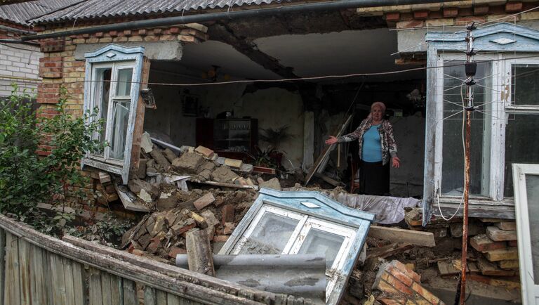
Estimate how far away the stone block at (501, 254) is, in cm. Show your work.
Edges: (485, 256), (517, 252)
Real size ≈ 33.3 cm
Size in the image = √((517 − 485)² + (256 − 252)²) = 32 px
Focal length ≈ 390 px
Distance from the camera = focal length × real size ÷ size in the image = 390 × 33.3 ÷ 32 = 405.8 cm
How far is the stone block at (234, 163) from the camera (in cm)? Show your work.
Edges: (224, 161), (242, 164)
Real size ≈ 31.5 cm
Size in the image = √((242 − 224)² + (164 − 161)²) = 18 px
Distance from the camera = focal length × real size ÷ size in the image = 390 × 31.5 ÷ 18 = 682.5 cm
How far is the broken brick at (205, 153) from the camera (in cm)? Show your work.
Edges: (195, 147), (213, 156)
Real size ≈ 33.2 cm
Size in the image = √((213 − 195)² + (156 − 147)²) = 20 px
Distance from the camera = focal length × real size ÷ size in the image = 390 × 33.2 ÷ 20 = 647.4 cm
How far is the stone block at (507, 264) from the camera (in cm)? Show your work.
Edges: (498, 265), (518, 264)
Real size ≈ 21.2 cm
Size in the image = √((518 − 498)² + (265 − 264)²) = 20 px
Distance from the camera = focal length × real size ÷ size in the image = 390 × 21.2 ÷ 20 = 413.4 cm
